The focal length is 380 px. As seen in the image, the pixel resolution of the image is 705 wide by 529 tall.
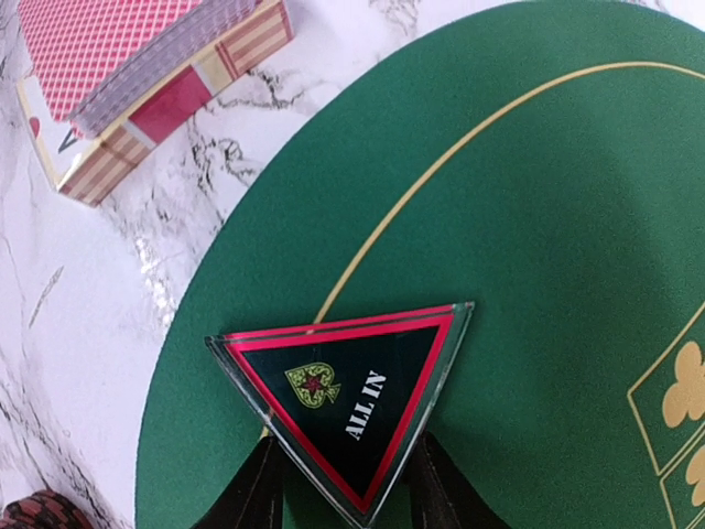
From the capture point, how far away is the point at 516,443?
0.10 metres

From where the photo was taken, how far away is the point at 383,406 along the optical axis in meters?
0.09

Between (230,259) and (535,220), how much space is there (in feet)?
0.29

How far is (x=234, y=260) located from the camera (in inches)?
4.08

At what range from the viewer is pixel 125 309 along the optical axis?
10.5 cm

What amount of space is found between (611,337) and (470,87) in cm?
9.1

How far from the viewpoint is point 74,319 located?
105mm

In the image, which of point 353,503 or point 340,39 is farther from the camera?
point 340,39

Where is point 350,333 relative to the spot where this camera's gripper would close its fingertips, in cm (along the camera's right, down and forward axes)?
(0.1, -3.3, 0.3)

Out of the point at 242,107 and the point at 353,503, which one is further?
the point at 242,107

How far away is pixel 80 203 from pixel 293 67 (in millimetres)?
87

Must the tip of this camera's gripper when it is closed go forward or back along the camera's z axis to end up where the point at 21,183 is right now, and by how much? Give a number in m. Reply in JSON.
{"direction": "forward", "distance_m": 0.019}

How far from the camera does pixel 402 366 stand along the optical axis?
0.10 meters

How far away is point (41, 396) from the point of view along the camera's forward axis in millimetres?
102

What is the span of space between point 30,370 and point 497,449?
0.16m

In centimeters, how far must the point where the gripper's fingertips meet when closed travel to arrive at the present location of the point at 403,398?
2.2

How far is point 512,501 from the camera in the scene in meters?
0.09

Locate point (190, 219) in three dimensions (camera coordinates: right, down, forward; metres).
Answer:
(-0.046, -0.013, 0.107)

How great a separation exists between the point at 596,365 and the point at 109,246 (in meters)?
0.16

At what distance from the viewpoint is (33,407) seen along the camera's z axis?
10.2cm

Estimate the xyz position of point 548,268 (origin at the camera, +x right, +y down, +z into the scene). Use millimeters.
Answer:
(60, 2, 100)

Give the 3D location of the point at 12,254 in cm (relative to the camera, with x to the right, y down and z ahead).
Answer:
(-12.9, -0.3, 10.9)

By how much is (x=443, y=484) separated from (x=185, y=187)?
0.11m

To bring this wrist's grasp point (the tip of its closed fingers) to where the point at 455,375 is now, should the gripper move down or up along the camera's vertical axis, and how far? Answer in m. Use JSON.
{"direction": "up", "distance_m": 0.021}
